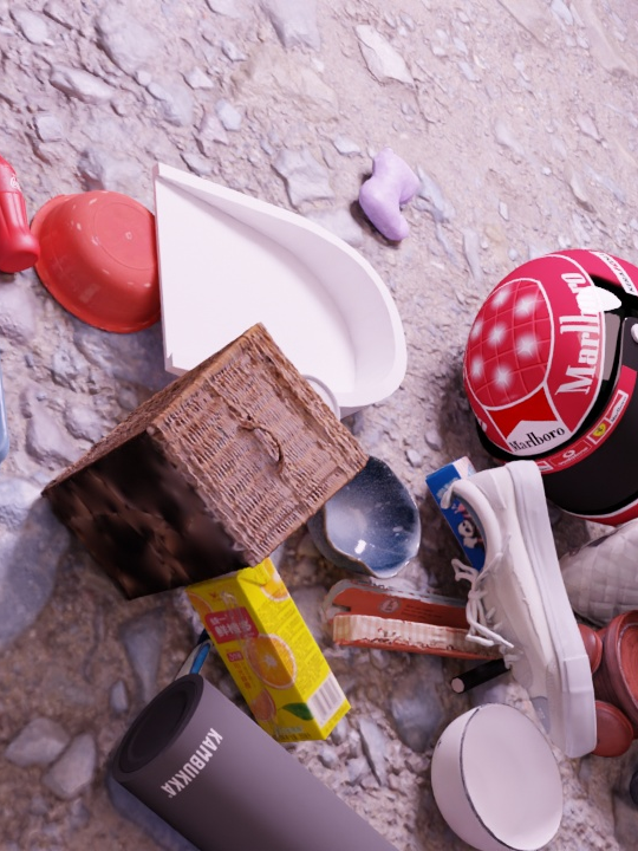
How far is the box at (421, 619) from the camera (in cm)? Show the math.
Edges: (330, 636), (500, 654)
Physical span across the line of sight ≈ 14.3 cm
Span in pixels = √((500 - 330)² + (654 - 636)²) = 171 px
Focal length ≈ 1080 px
Depth = focal length × physical span / span in pixels = 1080 × 14.3 / 171 = 90.3 cm
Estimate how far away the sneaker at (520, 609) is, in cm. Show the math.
Edges: (495, 468), (570, 759)
Physical span across the line of sight ≈ 24.7 cm
Span in pixels = √((570 - 495)² + (759 - 468)²) = 301 px
Depth = focal length × physical span / span in pixels = 1080 × 24.7 / 301 = 88.6 cm
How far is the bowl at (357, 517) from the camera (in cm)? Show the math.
Edges: (407, 488), (334, 564)
Physical span across the line of sight ≈ 8.7 cm
Span in pixels = √((407 - 334)² + (564 - 488)²) = 105 px
Depth = focal length × physical span / span in pixels = 1080 × 8.7 / 105 = 89.5 cm
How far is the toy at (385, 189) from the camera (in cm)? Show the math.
Edges: (399, 155), (379, 232)
Physical span across the line of sight ≈ 8.5 cm
Span in pixels = √((399 - 379)² + (232 - 155)²) = 80 px
Depth = focal length × physical span / span in pixels = 1080 × 8.5 / 80 = 114.8 cm
